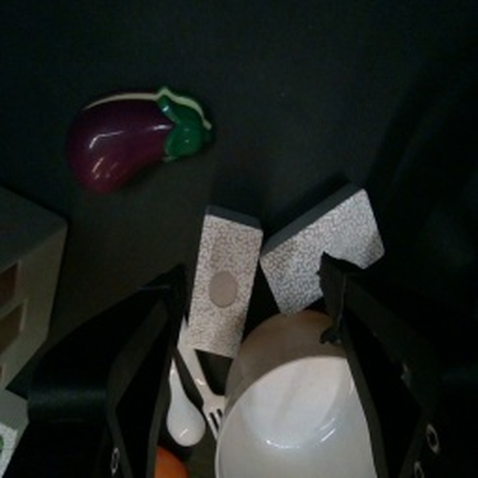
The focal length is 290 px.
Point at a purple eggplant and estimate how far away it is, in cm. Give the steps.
Pixel: (112, 139)
Opposite edges: (68, 162), (197, 103)
Apparent size = sqrt((197 - 68)**2 + (162 - 103)**2) = 142 px
Physical size ~ 7.4 cm
Depth = focal length * physical size / apparent size = 290 * 7.4 / 142 = 15.1 cm
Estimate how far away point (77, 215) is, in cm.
19.8
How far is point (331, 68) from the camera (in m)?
0.175
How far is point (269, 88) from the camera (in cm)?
17.8
